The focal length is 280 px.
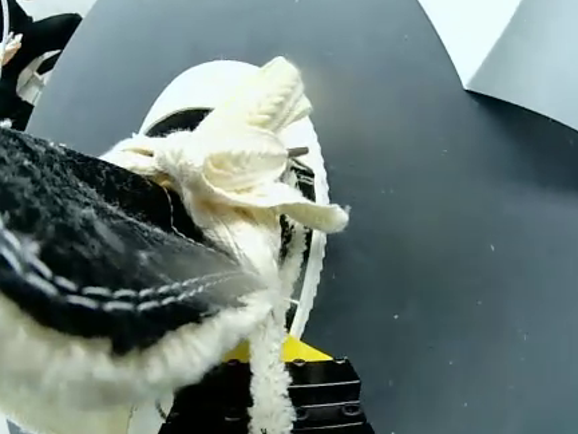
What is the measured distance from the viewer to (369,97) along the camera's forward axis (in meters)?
0.173

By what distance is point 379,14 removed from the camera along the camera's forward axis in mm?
201

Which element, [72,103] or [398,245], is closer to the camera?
[398,245]

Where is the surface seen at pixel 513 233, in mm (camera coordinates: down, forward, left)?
(9, 149, -155)

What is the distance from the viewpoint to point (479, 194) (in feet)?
0.512

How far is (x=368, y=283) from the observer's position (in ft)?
0.469

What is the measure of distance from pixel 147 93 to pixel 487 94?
0.272 m

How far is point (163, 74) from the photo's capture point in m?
0.183

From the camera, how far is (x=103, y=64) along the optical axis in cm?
19.3

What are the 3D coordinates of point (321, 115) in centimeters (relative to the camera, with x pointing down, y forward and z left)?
(-6.3, 16.9, -2.1)

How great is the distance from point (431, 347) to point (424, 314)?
0.068 feet

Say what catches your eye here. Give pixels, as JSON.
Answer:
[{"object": "shoe", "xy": [80, 249]}]

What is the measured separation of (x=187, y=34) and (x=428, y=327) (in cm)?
28.0

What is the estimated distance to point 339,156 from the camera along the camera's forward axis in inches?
6.35

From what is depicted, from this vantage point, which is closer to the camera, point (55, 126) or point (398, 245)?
point (398, 245)

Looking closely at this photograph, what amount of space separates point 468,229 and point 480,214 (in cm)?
1.6

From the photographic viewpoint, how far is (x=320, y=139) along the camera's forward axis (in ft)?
0.539
